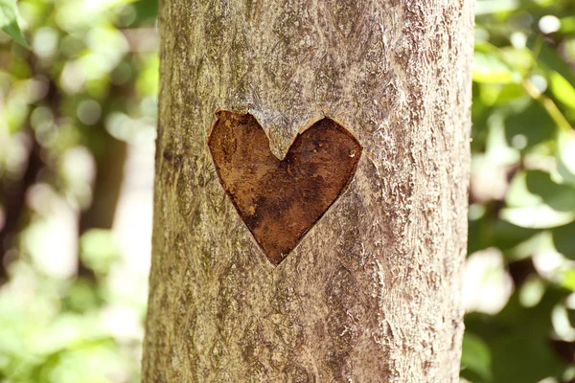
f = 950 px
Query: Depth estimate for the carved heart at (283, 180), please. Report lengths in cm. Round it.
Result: 56 cm.
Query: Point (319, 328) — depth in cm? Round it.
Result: 57 cm.
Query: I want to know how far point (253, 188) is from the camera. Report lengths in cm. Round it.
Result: 57 cm.
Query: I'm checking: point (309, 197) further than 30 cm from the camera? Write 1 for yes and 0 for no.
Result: 1
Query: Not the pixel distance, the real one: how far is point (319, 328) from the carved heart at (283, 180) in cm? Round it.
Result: 9 cm.
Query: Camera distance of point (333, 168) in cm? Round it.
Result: 56 cm.
